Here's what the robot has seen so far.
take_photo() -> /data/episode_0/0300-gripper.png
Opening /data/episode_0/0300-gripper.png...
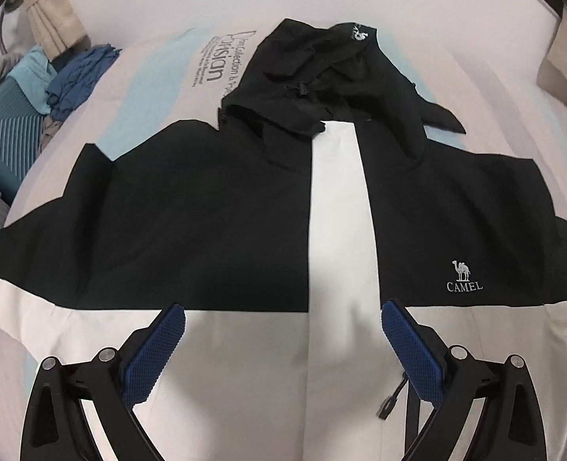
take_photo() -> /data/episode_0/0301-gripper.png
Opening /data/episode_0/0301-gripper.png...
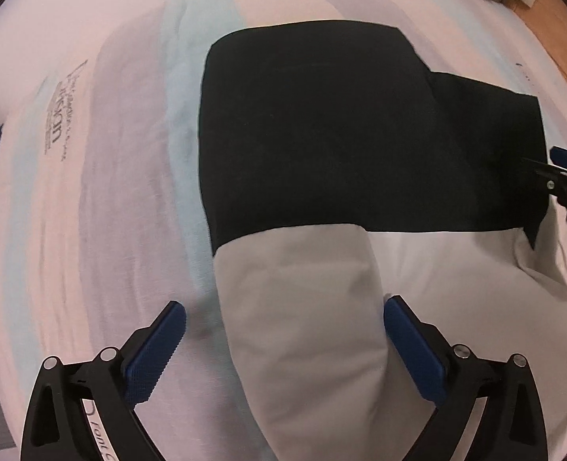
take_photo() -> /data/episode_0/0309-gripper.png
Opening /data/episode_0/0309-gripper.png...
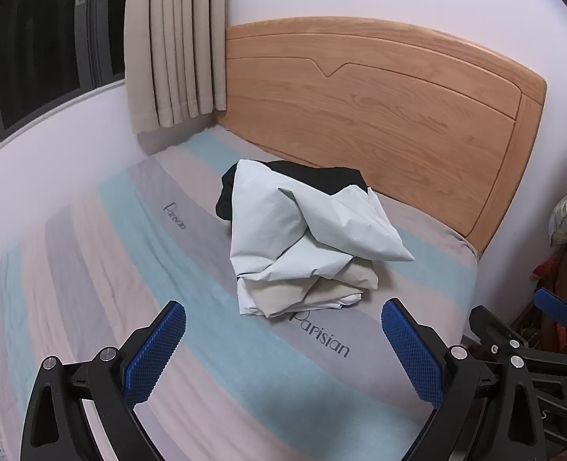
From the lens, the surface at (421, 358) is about 2.8 inches away.
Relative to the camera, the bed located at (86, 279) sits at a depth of 19.8 inches.
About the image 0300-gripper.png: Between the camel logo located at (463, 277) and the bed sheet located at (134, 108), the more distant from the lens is the bed sheet.
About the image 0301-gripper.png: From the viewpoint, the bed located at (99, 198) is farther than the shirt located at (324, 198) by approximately 1.6 inches.
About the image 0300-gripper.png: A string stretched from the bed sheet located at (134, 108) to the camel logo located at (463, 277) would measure 20.0 inches.
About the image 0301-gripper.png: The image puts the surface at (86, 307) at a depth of 5.7 inches.
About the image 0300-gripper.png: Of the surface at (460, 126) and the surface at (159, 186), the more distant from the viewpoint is the surface at (460, 126).
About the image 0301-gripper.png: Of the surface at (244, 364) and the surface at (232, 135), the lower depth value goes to the surface at (244, 364).
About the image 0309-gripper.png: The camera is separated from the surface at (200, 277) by 20.9 inches.
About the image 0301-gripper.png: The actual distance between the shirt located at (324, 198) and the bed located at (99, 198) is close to 7.4 inches.
